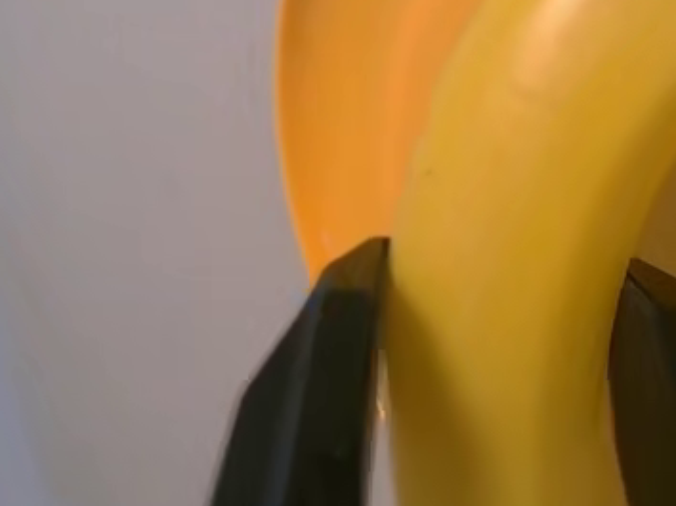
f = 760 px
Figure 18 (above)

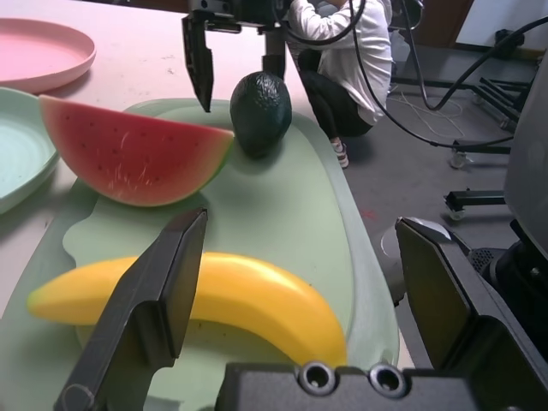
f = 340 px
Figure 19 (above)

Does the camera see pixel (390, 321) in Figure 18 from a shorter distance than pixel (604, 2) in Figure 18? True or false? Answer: false
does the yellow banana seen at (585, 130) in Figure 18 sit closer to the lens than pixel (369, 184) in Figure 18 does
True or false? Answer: true
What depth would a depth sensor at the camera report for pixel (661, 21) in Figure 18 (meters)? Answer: 0.09 m
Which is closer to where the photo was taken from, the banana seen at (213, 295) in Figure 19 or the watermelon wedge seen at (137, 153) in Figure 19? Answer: the banana
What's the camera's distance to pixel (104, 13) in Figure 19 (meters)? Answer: 0.59 m
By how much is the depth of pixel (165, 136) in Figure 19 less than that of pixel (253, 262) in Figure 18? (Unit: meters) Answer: 0.09 m
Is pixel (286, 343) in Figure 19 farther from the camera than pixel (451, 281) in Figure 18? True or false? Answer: true
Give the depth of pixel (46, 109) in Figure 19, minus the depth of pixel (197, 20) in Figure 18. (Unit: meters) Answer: -0.07 m
